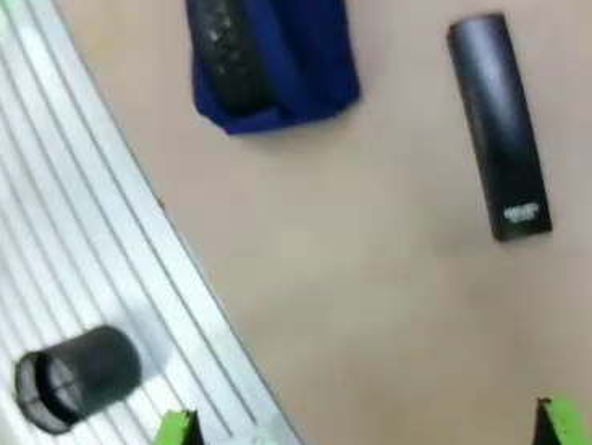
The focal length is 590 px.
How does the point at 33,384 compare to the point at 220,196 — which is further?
the point at 33,384

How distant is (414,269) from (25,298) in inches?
17.88

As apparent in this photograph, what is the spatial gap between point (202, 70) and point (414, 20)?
126 mm

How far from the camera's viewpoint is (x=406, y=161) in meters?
0.324

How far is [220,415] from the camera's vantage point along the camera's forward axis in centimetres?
53.0

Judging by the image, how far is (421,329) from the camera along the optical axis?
0.327m

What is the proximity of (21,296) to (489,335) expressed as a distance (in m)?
0.497

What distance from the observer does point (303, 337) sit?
1.146 feet

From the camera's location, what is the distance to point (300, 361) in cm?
35.1

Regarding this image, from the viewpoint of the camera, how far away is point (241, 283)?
0.360 meters

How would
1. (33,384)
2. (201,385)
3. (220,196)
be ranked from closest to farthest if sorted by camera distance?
(220,196) → (33,384) → (201,385)

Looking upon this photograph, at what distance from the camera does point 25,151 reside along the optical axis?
581 mm

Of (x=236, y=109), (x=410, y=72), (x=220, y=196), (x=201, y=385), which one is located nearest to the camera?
(x=236, y=109)

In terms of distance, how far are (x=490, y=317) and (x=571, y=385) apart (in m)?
0.063

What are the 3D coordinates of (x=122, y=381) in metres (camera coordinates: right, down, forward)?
(-0.166, 0.147, 0.530)

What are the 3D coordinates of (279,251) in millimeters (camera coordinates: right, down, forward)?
(-10, 17, 351)

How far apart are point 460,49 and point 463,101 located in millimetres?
26

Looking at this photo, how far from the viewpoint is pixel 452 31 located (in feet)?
0.900

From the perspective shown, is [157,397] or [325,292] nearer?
[325,292]

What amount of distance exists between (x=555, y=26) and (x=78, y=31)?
0.312m

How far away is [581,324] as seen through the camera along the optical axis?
0.977 ft

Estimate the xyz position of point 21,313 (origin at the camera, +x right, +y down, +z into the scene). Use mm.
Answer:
(-302, 94, 599)

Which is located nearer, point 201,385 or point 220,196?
point 220,196
